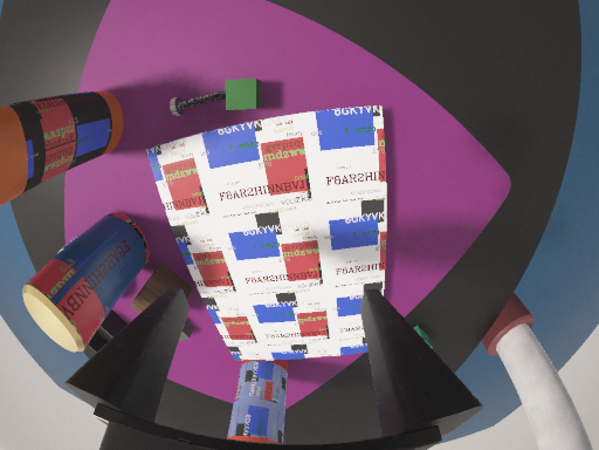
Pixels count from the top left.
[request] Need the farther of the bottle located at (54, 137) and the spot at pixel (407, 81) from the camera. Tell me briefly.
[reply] The spot at pixel (407, 81) is further.
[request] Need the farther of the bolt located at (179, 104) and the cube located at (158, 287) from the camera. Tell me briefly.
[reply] The cube is further.
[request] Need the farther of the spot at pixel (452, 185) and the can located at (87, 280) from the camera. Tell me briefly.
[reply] The spot at pixel (452, 185) is further.
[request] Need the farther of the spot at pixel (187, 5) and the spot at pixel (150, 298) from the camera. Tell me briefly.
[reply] The spot at pixel (150, 298) is further.
